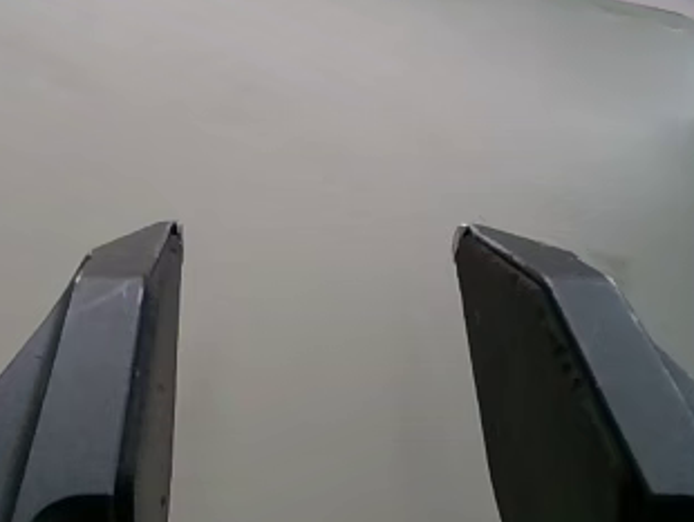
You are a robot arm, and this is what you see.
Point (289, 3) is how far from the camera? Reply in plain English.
Point (289, 3) has a depth from the camera of 24.5 cm.

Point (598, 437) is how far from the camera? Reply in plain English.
Point (598, 437) has a depth from the camera of 6.9 cm.

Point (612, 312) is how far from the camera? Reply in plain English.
Point (612, 312) has a depth from the camera of 7.8 cm.

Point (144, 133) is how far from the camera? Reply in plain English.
Point (144, 133) has a depth from the camera of 19.6 cm.

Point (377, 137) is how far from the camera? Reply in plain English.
Point (377, 137) has a depth from the camera of 21.6 cm.

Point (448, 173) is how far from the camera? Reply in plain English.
Point (448, 173) has a depth from the camera of 21.5 cm.

